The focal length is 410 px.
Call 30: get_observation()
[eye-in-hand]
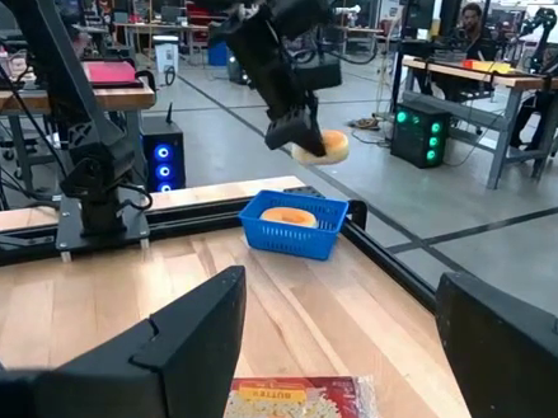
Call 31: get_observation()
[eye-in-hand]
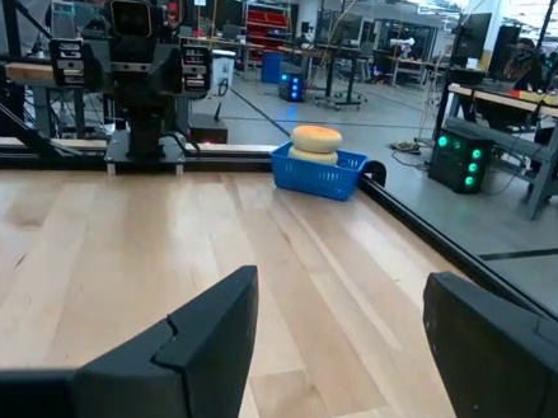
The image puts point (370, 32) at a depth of 5.191 m.
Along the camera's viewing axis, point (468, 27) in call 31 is 3.505 m out.
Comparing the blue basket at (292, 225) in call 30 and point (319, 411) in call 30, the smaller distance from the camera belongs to point (319, 411) in call 30.
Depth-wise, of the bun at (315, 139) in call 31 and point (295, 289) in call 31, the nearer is point (295, 289) in call 31.
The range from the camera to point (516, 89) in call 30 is 2.836 m.
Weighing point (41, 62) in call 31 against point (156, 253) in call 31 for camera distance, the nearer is point (156, 253) in call 31.
